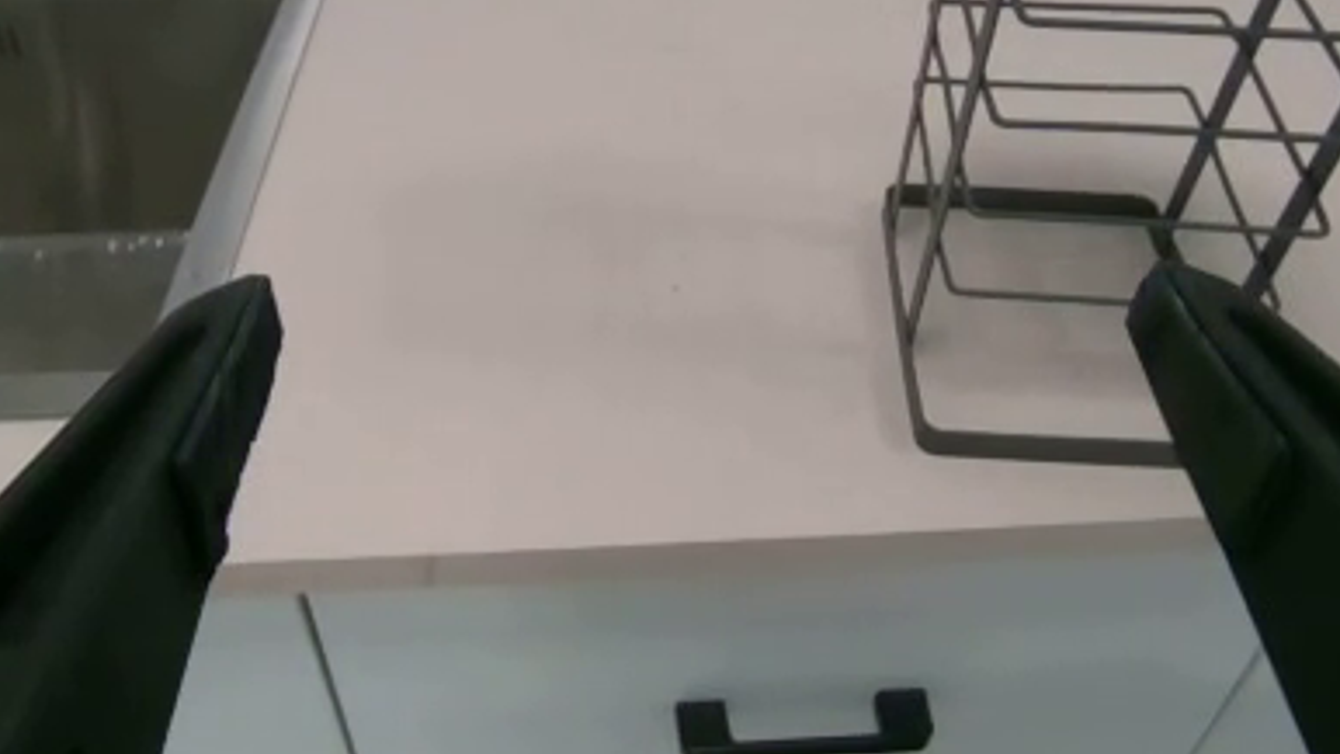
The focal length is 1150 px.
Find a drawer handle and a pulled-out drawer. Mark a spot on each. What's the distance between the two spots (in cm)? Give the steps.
Drawer handle: at (900, 707), depth ≈ 47.4 cm
Pulled-out drawer: at (546, 703), depth ≈ 45.9 cm
Offset in the image plane ≈ 14.6 cm
Depth offset = 47.4 - 45.9 = 1.5 cm
Distance = sqrt(offset in the image plane^2 + depth offset^2) = sqrt(14.6^2 + 1.5^2) = 14.7 cm
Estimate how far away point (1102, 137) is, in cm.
57.1
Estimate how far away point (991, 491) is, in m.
0.40
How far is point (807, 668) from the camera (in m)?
0.45
